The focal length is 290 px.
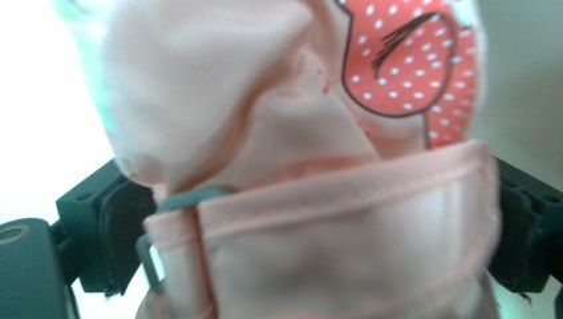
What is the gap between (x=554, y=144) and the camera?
0.125m

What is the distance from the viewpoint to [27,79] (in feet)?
0.479

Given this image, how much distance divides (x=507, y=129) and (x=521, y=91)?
18 mm

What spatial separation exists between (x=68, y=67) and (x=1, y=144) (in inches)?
2.07

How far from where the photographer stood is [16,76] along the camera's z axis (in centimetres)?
14.6

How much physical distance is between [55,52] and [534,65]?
0.227 metres

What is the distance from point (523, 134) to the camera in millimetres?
126

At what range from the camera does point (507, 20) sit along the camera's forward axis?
0.413 feet

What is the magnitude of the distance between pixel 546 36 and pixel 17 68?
0.251 meters

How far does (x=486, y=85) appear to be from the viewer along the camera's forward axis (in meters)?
0.127

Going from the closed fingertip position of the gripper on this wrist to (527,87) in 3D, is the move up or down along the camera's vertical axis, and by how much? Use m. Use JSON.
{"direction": "up", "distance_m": 0.027}

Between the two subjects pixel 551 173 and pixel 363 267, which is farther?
pixel 551 173

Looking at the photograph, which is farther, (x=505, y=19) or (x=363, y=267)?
(x=505, y=19)

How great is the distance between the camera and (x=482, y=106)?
12.7 cm

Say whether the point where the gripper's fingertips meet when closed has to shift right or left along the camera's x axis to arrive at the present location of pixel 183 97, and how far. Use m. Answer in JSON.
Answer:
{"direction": "left", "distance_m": 0.023}

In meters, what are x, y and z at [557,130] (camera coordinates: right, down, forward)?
(0.120, -0.013, 0.125)

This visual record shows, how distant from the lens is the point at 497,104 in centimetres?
12.7

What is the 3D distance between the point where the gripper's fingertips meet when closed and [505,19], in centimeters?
11.1

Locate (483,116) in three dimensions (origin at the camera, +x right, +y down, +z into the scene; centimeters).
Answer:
(9.0, -1.9, 12.7)

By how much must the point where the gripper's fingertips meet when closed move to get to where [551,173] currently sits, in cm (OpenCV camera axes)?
(11.3, 1.1, 1.8)

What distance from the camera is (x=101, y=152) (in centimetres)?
14.6

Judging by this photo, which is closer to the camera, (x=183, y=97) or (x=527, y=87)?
(x=183, y=97)

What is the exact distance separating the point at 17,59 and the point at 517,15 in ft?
0.784

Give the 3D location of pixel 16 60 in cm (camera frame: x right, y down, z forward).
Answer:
(-13.5, -5.1, 14.6)
